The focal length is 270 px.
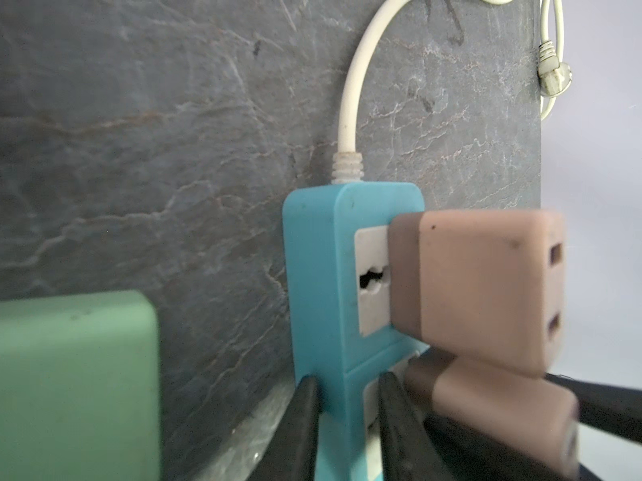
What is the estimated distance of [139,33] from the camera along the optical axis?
0.076 metres

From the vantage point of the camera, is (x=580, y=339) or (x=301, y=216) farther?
(x=580, y=339)

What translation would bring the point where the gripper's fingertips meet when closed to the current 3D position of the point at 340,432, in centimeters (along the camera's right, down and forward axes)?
(0.0, 0.9, -0.5)

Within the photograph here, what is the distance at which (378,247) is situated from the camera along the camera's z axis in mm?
90

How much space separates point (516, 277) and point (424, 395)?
48 mm

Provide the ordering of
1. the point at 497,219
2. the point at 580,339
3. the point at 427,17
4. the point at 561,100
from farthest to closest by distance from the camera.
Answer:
1. the point at 580,339
2. the point at 561,100
3. the point at 427,17
4. the point at 497,219

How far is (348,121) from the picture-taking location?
109 millimetres

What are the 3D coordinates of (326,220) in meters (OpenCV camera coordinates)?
(0.002, -0.006, 0.083)

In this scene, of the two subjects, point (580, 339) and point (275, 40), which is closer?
point (275, 40)

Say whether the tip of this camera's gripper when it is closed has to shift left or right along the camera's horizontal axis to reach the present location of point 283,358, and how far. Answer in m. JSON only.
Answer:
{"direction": "left", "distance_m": 0.021}

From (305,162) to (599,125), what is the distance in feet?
1.362

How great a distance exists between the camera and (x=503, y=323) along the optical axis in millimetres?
66

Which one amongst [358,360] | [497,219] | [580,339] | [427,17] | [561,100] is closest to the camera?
[497,219]

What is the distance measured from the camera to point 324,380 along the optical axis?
9.2 centimetres

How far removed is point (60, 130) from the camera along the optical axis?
0.069 m

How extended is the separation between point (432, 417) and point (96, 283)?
104mm

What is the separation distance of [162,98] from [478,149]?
214mm

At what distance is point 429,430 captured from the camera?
0.086m

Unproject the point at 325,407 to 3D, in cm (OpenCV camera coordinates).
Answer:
(0.2, 5.3, 9.3)

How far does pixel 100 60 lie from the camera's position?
0.236ft

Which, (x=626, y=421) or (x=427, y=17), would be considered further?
(x=427, y=17)

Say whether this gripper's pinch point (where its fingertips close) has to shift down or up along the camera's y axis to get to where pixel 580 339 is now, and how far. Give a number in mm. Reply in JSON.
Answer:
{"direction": "down", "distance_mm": 84}

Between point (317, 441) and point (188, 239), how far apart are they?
0.074m

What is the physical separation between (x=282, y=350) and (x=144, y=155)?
0.250ft

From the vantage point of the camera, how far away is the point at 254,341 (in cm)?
10.0

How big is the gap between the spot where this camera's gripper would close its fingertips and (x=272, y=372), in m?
0.027

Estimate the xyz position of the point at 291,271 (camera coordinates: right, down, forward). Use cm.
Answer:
(-1.0, 1.0, 10.0)
